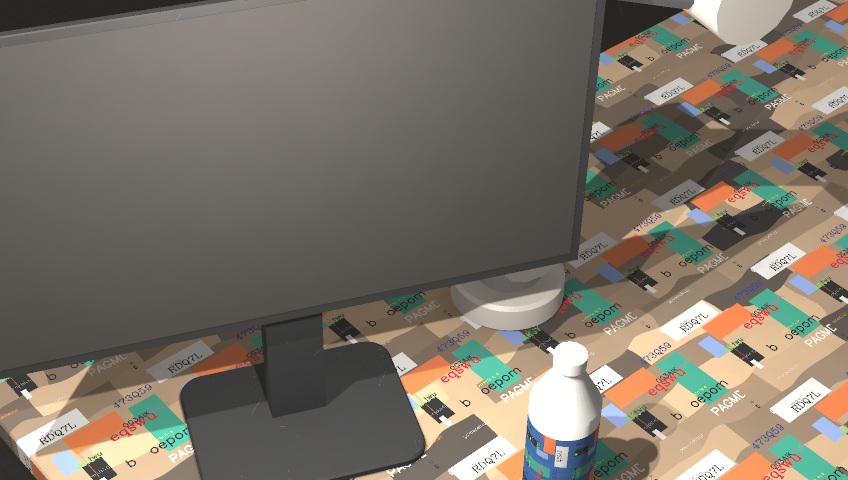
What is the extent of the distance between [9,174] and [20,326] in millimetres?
165

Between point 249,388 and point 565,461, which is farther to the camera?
point 249,388

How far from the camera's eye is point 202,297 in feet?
4.373

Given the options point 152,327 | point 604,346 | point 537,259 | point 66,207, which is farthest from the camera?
point 604,346

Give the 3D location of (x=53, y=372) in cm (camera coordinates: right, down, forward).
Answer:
(-38.3, 13.7, 153.5)

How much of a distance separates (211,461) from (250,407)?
3.04 inches

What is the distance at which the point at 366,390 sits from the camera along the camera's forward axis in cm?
150.8

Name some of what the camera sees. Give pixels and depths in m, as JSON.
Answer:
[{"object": "bottle", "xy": [563, 419], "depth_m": 1.309}]

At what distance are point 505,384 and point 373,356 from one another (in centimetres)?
14.0

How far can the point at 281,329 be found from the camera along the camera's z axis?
1.403 meters

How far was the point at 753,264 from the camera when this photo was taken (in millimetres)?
1674

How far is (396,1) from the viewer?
3.916 ft

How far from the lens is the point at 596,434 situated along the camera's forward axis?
1.342 m

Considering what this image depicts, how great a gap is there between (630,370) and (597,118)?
0.440 m

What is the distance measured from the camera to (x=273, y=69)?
47.21 inches

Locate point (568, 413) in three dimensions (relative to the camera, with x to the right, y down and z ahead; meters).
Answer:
(0.127, 0.153, 1.308)

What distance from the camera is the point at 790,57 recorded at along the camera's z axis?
198.8 cm

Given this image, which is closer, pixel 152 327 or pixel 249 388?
pixel 152 327
